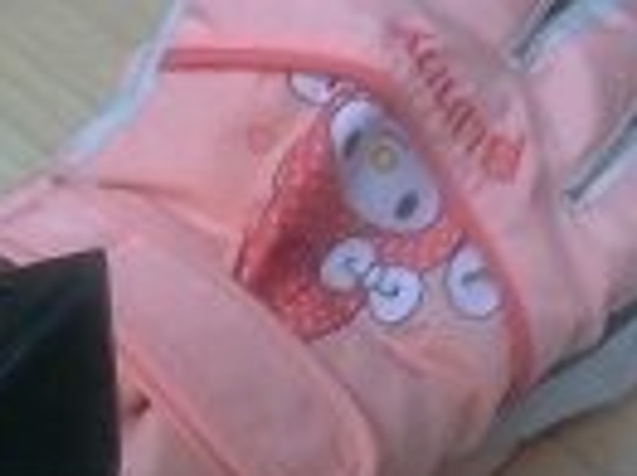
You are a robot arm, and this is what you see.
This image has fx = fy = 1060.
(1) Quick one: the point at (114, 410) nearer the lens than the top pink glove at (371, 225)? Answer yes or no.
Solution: Yes.
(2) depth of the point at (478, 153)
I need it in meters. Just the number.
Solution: 0.183
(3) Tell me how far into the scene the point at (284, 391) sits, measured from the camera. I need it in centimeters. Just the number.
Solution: 16.0
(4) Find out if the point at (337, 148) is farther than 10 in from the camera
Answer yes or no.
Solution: No.
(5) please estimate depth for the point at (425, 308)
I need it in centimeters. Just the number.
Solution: 17.7
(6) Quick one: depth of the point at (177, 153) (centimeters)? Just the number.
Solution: 17.5
